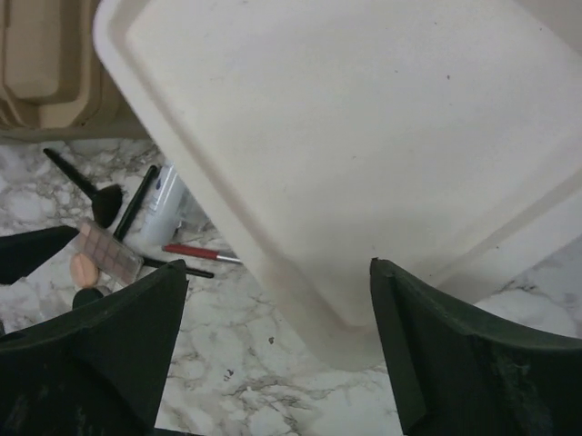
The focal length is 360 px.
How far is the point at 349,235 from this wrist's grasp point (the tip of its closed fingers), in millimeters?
52

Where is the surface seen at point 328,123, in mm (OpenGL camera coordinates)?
(19, 52, -190)

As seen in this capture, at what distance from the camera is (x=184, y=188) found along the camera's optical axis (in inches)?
18.43

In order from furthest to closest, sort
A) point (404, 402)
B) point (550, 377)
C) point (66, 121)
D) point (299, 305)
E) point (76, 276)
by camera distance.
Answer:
point (76, 276)
point (66, 121)
point (299, 305)
point (404, 402)
point (550, 377)

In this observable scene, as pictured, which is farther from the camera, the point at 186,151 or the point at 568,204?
the point at 186,151

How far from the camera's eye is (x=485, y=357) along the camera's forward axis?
62 millimetres

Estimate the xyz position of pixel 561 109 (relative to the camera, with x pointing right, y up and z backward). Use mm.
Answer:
(117, 48, -153)

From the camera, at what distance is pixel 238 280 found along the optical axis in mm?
479

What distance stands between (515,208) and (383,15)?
0.115 meters

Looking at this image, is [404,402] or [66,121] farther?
[66,121]

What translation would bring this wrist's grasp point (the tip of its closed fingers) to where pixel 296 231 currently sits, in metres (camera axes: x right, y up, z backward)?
(0.007, 0.014, -0.046)

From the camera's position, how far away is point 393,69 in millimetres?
179

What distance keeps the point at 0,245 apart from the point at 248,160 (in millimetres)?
191

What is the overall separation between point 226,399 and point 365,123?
0.441m

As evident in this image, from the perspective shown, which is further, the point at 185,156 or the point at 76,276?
the point at 76,276

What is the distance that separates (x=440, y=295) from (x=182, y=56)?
20.5 cm

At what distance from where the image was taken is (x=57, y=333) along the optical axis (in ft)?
0.247

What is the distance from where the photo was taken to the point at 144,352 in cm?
10.6

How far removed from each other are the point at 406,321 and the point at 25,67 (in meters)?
0.370

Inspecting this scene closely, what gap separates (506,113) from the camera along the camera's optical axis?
0.161m

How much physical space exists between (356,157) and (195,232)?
36.3 centimetres

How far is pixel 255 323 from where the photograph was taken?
0.471 m

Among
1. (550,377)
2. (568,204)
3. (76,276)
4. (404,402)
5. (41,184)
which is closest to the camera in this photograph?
(550,377)

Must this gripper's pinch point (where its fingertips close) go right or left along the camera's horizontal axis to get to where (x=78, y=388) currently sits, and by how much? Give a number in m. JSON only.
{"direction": "left", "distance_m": 0.040}

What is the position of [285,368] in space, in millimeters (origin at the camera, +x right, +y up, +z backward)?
(-11, -190, -456)

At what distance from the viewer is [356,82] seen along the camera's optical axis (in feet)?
0.609

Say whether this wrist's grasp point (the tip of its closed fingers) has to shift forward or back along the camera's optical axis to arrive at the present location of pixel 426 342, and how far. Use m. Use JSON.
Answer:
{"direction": "back", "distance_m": 0.061}
